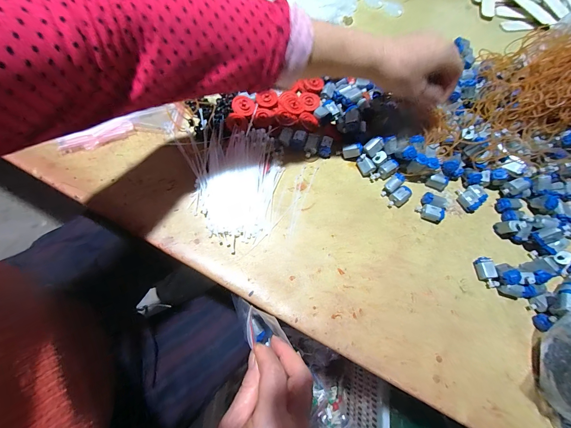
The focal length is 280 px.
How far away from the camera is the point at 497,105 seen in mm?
434

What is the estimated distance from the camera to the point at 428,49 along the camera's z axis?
293 millimetres

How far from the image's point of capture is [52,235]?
0.415m

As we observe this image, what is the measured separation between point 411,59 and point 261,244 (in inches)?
10.39

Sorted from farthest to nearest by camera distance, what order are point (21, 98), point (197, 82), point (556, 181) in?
point (556, 181) → point (197, 82) → point (21, 98)

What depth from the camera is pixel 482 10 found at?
56.8 centimetres

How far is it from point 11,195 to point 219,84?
1221 mm

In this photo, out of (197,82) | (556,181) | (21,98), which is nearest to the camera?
(21,98)

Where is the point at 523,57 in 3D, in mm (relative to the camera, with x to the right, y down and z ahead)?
(378, -249, 437)

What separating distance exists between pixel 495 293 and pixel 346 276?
7.60 inches

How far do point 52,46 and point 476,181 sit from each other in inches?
18.63

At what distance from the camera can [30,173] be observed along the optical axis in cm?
33.8

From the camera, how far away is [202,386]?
17.07 inches

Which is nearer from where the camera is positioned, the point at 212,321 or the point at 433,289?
the point at 433,289

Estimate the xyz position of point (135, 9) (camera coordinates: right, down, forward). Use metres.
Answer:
(-0.107, -0.146, 0.196)

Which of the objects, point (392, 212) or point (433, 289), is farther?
point (392, 212)

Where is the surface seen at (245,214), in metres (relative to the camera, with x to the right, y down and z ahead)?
(-0.050, 0.000, 0.348)

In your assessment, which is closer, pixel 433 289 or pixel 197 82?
pixel 197 82

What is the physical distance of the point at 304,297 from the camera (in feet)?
1.052

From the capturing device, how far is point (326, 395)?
821mm

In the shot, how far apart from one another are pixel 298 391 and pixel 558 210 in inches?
17.08

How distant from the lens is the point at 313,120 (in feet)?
1.360

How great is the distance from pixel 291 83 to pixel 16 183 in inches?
48.90
